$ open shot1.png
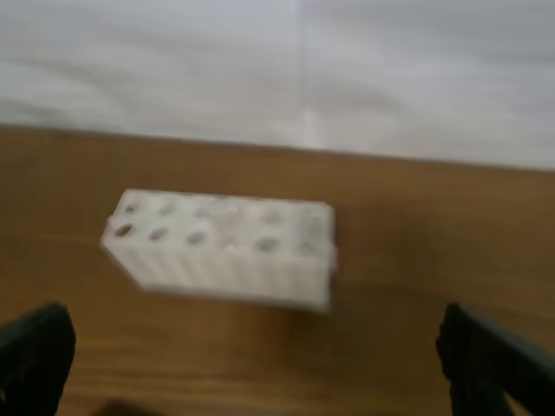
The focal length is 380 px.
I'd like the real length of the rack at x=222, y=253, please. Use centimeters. 18.6 centimetres
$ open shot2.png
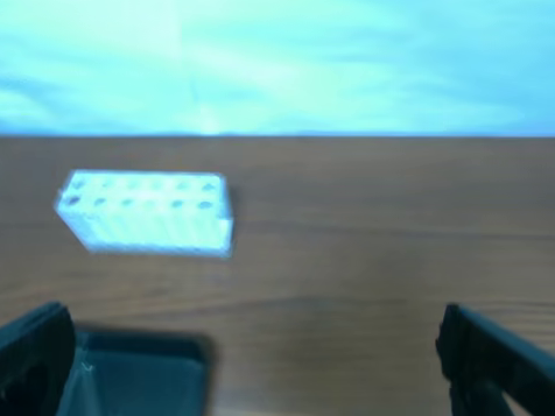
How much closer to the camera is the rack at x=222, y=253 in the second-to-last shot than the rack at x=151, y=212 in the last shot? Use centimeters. 12.8 centimetres
